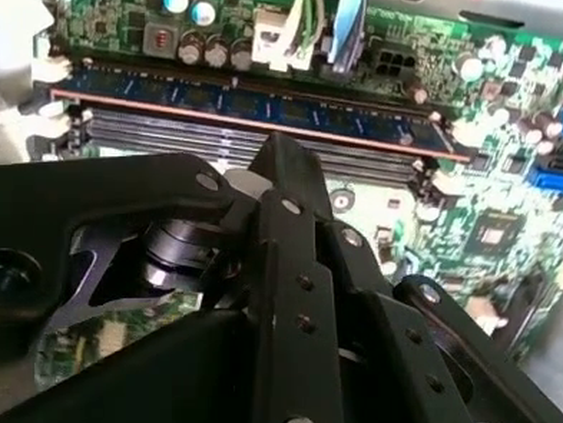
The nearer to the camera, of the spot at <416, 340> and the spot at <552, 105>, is the spot at <416, 340>.
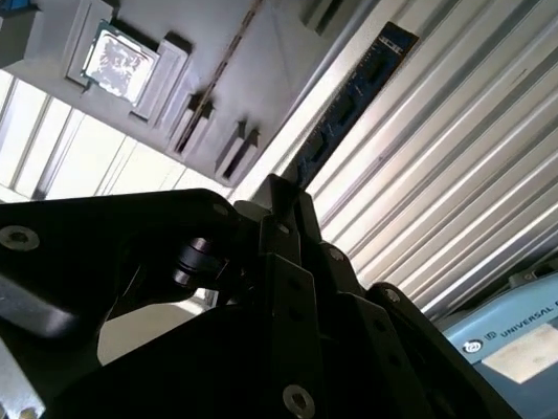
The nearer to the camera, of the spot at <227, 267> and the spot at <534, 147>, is the spot at <227, 267>.
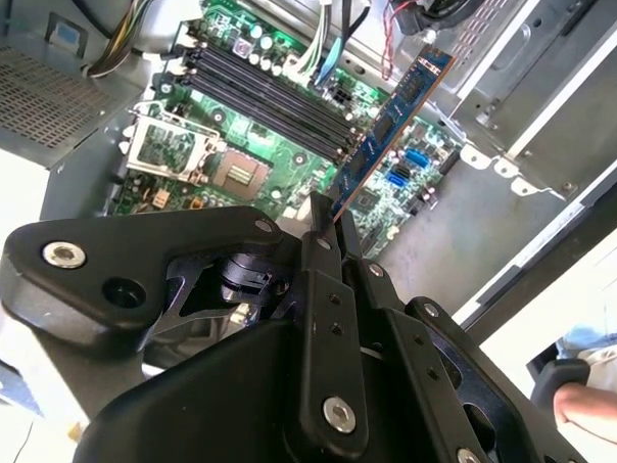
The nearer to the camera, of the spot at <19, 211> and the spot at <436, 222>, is the spot at <19, 211>.
